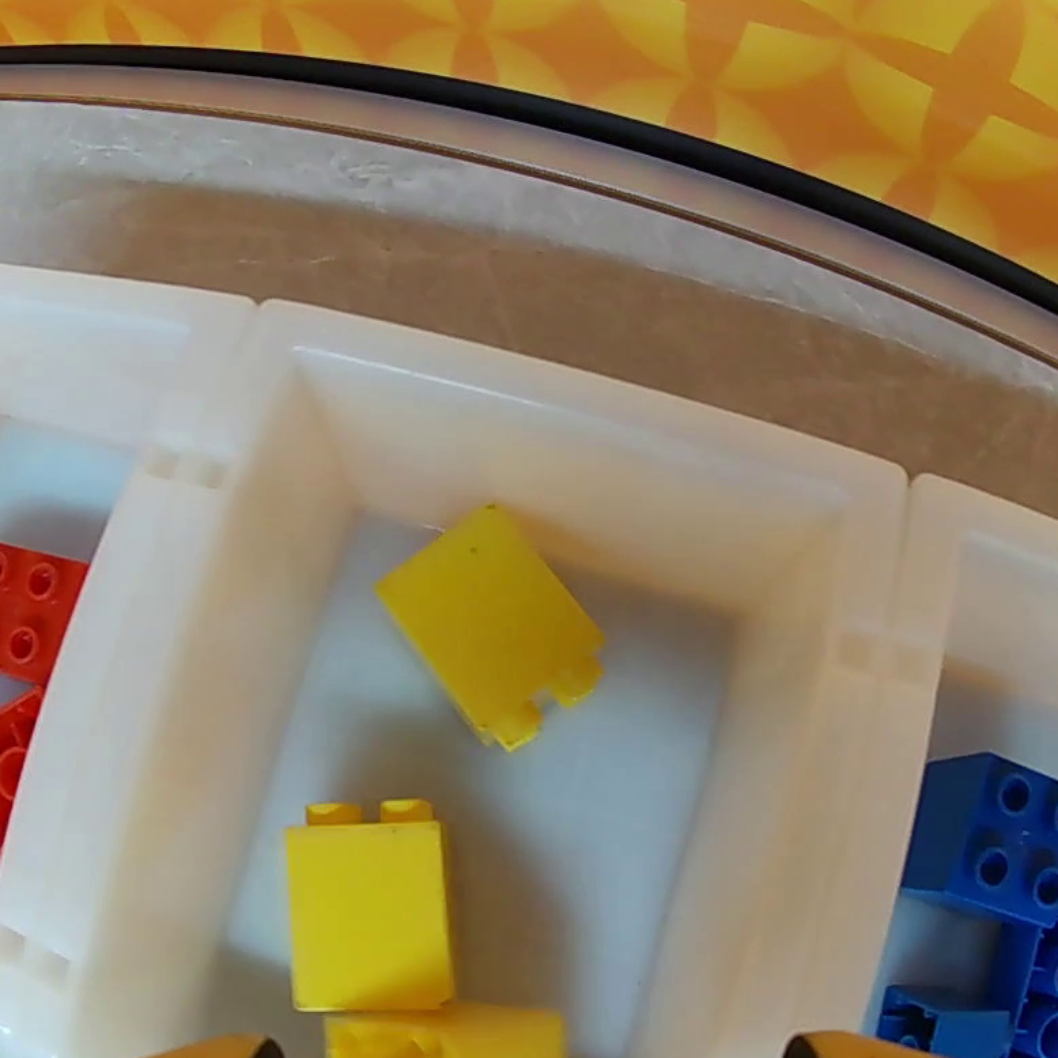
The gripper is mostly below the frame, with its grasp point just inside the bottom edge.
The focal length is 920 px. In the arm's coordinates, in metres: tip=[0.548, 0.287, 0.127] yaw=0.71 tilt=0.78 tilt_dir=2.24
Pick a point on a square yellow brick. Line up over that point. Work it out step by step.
Square yellow brick: pixel (484, 611)
Spot straight below the gripper: (503, 964)
Error right in the picture ≈ -0.004 m
Error up in the picture ≈ 0.075 m
Picture right, in the arm's axes = (cos(yaw), sin(yaw)) = (cos(0.71), sin(0.71)) = (0.758, 0.652)
Picture up, in the arm's axes = (-sin(yaw), cos(yaw)) = (-0.652, 0.758)
Move = error right × picture right + error up × picture up = -0.004 × (0.758, 0.652) + 0.075 × (-0.652, 0.758) = (-0.052, 0.054) m
New position = tip + move = (0.548, 0.287) + (-0.052, 0.054) = (0.496, 0.341) m
Length of the move = √((-0.052)² + 0.054²) = 0.075 m
Lined up to begin with (within 0.02 m)? 0.075 ≥ 0.02, so no
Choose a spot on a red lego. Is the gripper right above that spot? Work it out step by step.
Red lego: pixel (14, 601)
Spot straight below the gripper: (503, 964)
Error right in the picture ≈ -0.123 m
Error up in the picture ≈ 0.082 m
Picture right, in the arm's axes = (cos(yaw), sin(yaw)) = (cos(0.71), sin(0.71)) = (0.758, 0.652)
Picture up, in the arm's axes = (-sin(yaw), cos(yaw)) = (-0.652, 0.758)
Move = error right × picture right + error up × picture up = -0.123 × (0.758, 0.652) + 0.082 × (-0.652, 0.758) = (-0.147, -0.018) m
New position = tip + move = (0.548, 0.287) + (-0.147, -0.018) = (0.401, 0.269) m
Length of the move = √((-0.147)² + (-0.018)²) = 0.148 m
Lined up (within 0.02 m)? 0.148 ≥ 0.02, so no
